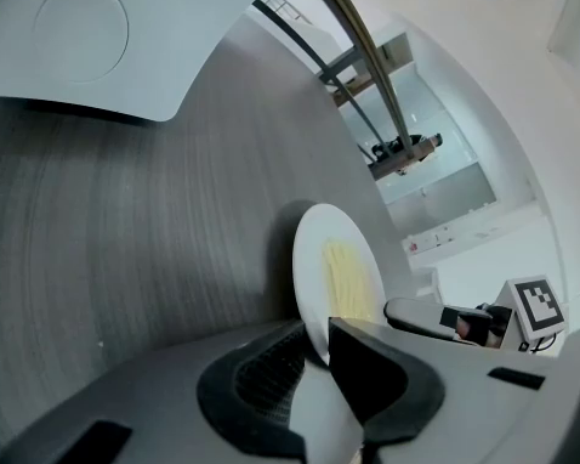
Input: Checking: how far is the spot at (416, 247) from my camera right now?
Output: Around 2.618 m.
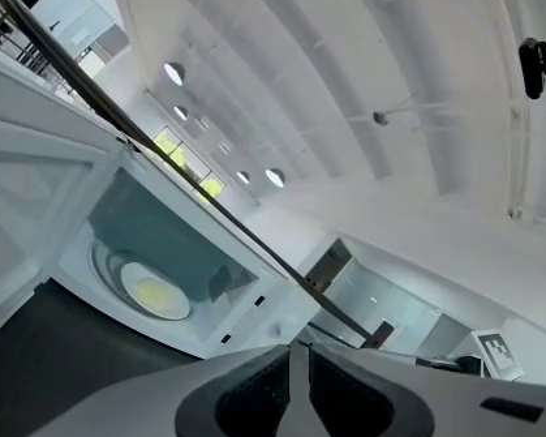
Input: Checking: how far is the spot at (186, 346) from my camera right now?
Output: Around 0.324 m.
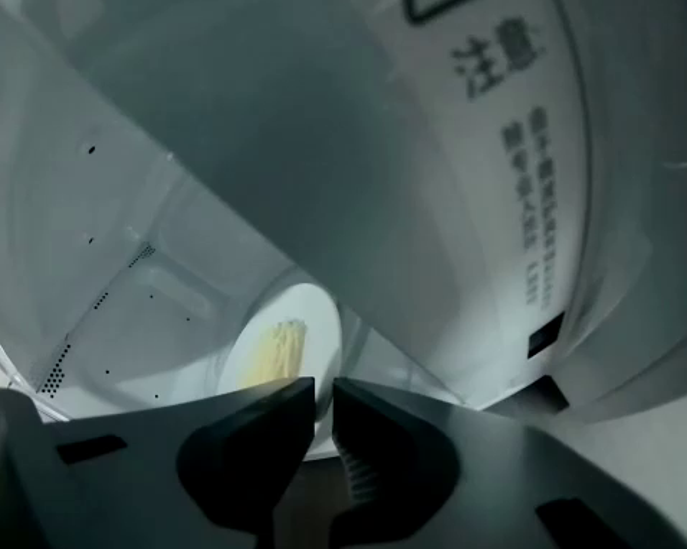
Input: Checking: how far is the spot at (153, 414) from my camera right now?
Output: Around 0.050 m.
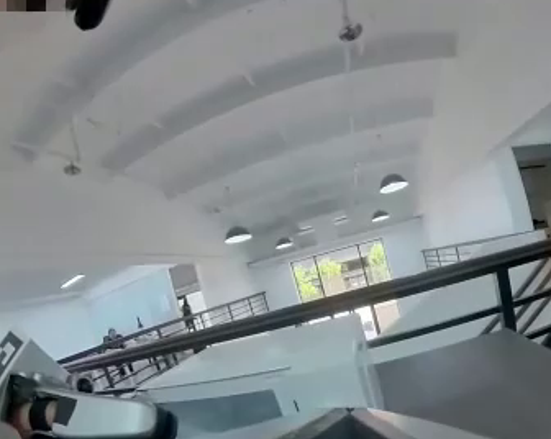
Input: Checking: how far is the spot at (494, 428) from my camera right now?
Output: Around 0.229 m.
